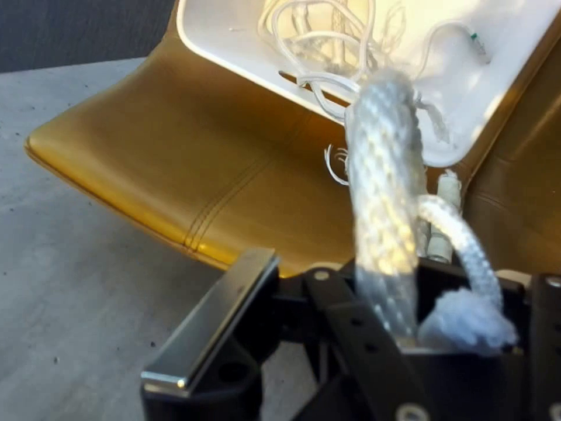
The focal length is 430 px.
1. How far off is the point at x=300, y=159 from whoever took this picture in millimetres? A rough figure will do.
Around 464 millimeters.
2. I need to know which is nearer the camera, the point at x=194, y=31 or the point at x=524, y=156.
The point at x=194, y=31.
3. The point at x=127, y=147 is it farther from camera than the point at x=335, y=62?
Nope.
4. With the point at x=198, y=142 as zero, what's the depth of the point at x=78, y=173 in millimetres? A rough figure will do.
Around -66 millimeters.
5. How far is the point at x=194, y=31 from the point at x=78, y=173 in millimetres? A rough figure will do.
Around 168 millimeters.
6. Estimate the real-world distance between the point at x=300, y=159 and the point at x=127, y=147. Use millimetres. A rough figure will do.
Around 172 millimeters.
